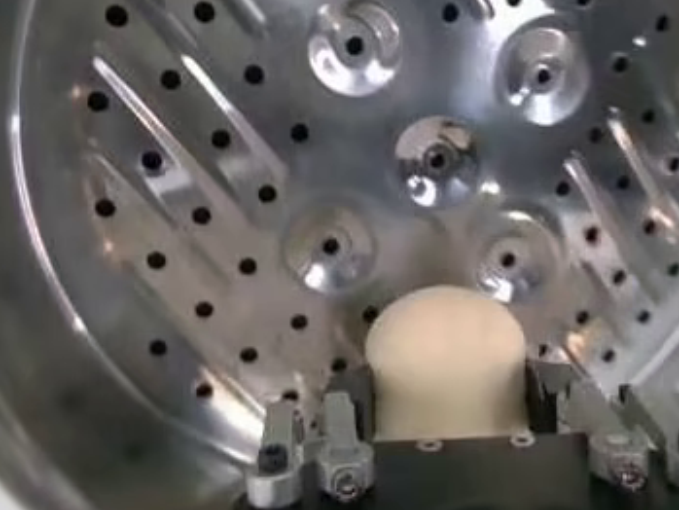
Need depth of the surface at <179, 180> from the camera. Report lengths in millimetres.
Approximately 231 millimetres.

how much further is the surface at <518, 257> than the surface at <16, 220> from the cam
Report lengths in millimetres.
It's 38 millimetres farther away.

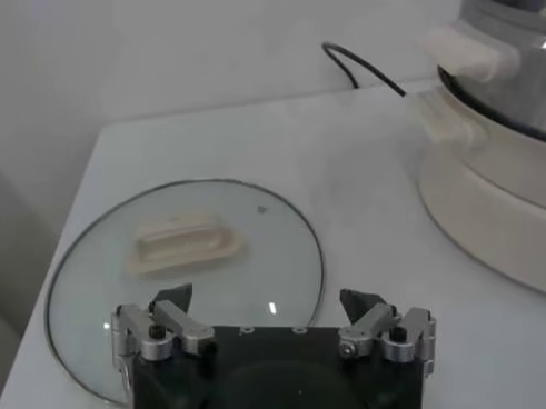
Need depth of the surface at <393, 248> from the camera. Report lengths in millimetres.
Approximately 395 millimetres.

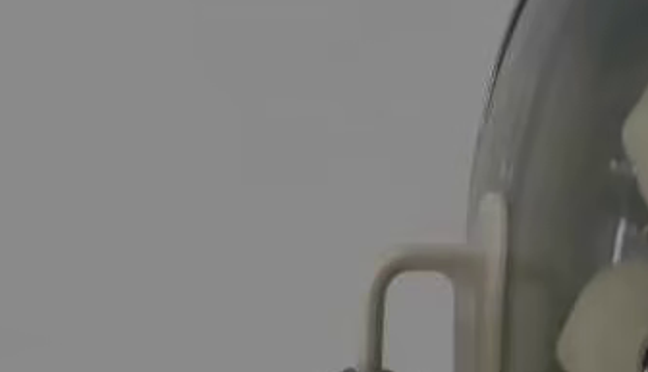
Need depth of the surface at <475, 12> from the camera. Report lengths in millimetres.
Approximately 558 millimetres.

